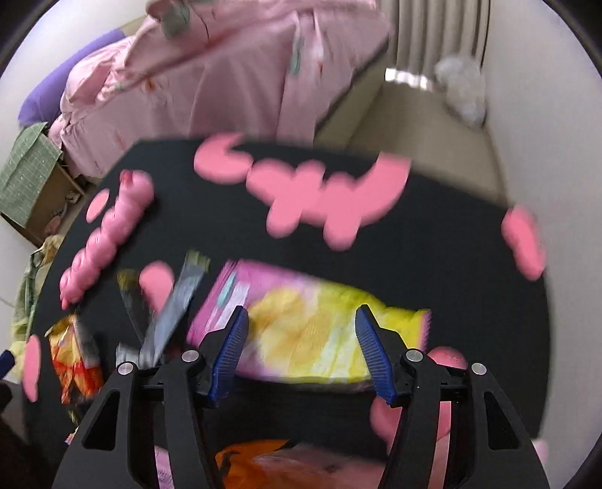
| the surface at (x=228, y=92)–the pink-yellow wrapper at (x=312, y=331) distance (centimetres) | 31.8 |
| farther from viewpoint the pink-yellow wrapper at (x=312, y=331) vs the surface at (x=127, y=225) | surface at (x=127, y=225) |
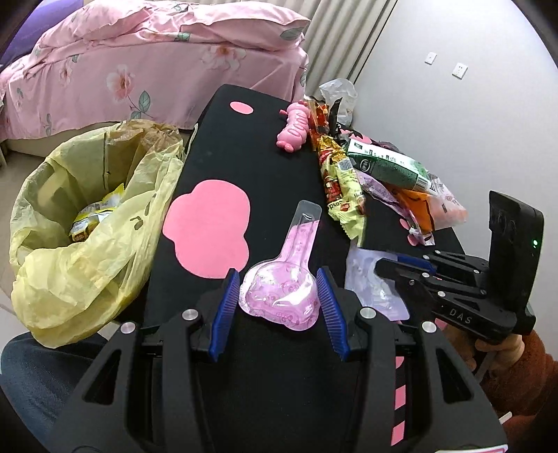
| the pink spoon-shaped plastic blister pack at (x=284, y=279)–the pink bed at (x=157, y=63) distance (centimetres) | 58.7 |
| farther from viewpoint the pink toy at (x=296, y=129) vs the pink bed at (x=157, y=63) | pink bed |
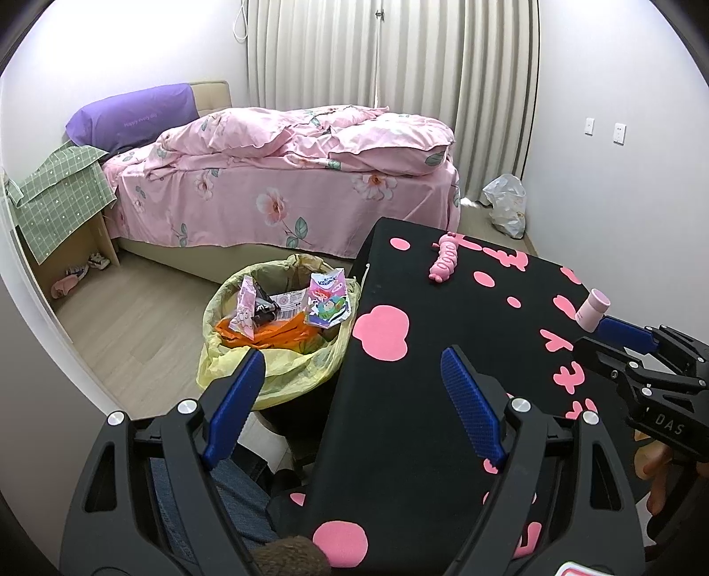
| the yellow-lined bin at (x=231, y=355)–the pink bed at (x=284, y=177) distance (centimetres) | 57.9 |
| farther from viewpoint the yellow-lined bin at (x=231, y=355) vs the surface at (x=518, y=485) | yellow-lined bin at (x=231, y=355) |
